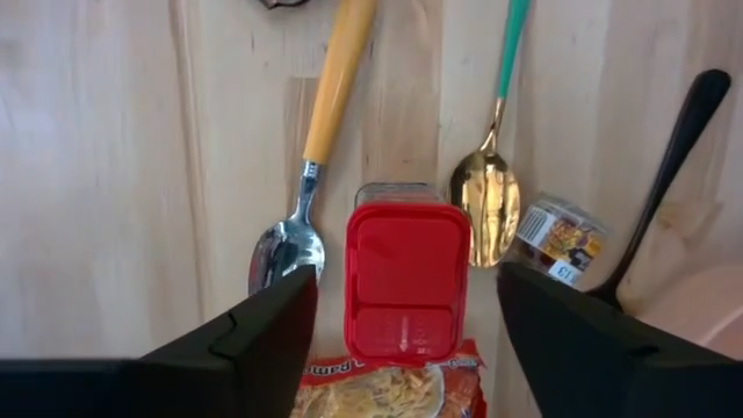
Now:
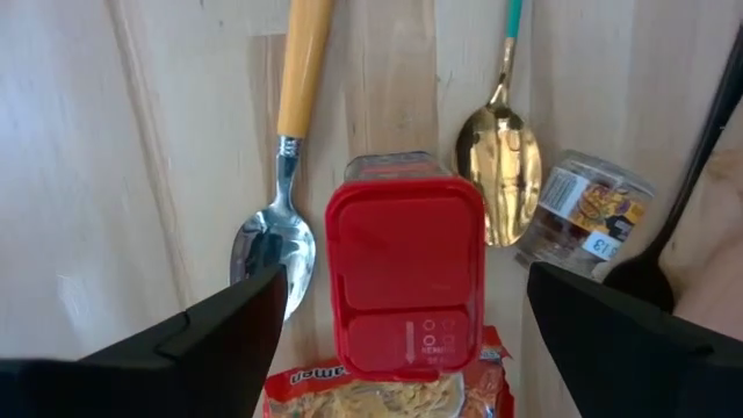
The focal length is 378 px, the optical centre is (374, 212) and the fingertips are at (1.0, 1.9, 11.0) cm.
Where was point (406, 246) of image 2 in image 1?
[407, 255]
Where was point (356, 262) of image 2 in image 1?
[368, 265]
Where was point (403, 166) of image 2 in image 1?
[407, 193]
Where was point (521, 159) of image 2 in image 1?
[504, 196]
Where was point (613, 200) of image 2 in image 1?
[574, 235]
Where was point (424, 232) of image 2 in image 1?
[423, 245]
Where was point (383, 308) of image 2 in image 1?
[386, 303]
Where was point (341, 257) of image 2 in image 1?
[357, 260]
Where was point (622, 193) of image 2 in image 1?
[584, 231]
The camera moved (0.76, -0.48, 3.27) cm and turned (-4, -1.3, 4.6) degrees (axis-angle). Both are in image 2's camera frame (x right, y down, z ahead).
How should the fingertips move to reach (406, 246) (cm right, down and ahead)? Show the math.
Same point in image 1: (407, 255)
Lens distortion: small
Corrected for the turn = (407, 255) rotated by (4, 1.3, -4.6) degrees = (418, 225)
Parallax in y = 225 - 246 = -21 px
Pixels from centre = 225 - 212 = 13 px
Depth = (focal length * move down - pixels from centre * move ahead) / parallax = (378 * (-0.48) - 13 * 3.27) / (-21) = (-181.44 - 42.51) / (-21) = -223.95 / (-21) = 10.7 cm
Right of the camera = (x - centre x) * depth / focal length = (406 - 374) * 10.7 / 378 = 0.9 cm
Down from the camera = (y - centre y) * depth / focal length = (246 - 212) * 10.7 / 378 = 1.0 cm
From the fingertips = (right, down, depth) - fingertips = (0.9, 1.0, 10.7) - (1.0, 1.9, 11.0) = (-0.1, -0.9, -0.3) cm
Would the fingertips close on that exact spot? yes
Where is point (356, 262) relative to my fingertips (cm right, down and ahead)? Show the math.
Same point in image 1: (368, 265)
Lens distortion: small
Corrected for the turn = (368, 265) rotated by (4, 1.3, -4.6) degrees = (380, 238)
Parallax in x = 380 - 356 = 24 px
Pixels from centre = 380 - 374 = 6 px
Depth = (focal length * move right - pixels from centre * move ahead) / parallax = (378 * 0.76 - 6 * 3.27) / 24 = (287.28 - 19.62) / 24 = 267.66 / 24 = 11.2 cm
Right of the camera = (x - centre x) * depth / focal length = (356 - 374) * 11.2 / 378 = -0.5 cm
Down from the camera = (y - centre y) * depth / focal length = (262 - 212) * 11.2 / 378 = 1.5 cm
From the fingertips = (right, down, depth) - fingertips = (-0.5, 1.5, 11.2) - (1.0, 1.9, 11.0) = (-1.5, -0.4, 0.2) cm
Would the fingertips close on that exact spot? yes
